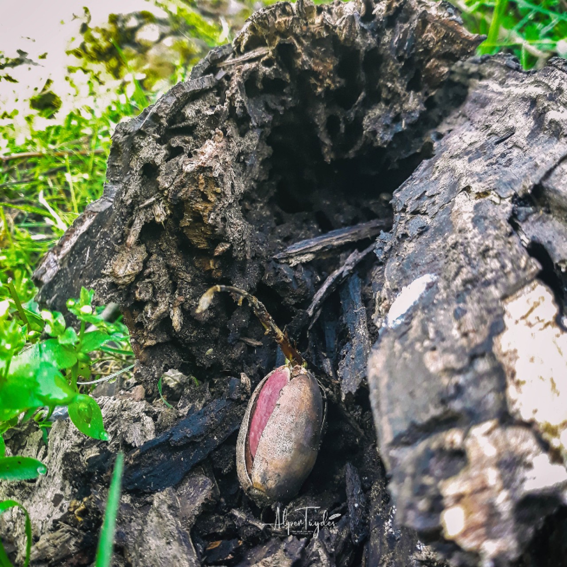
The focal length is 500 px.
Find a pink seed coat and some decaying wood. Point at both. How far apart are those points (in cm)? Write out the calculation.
Pink seed coat: pixel (265, 406), depth ≈ 10.2 cm
Decaying wood: pixel (330, 242), depth ≈ 12.6 cm
Gap across the image ≈ 3.9 cm
Depth gap = 12.6 − 10.2 = 2.4 cm
Total distance = √(gap across the image² + depth gap²) = √(3.9² + 2.4²) = 4.6 cm
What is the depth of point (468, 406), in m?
0.07
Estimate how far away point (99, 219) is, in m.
0.11
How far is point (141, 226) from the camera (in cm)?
10.8
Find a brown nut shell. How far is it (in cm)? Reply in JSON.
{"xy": [283, 439], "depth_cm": 9.7}
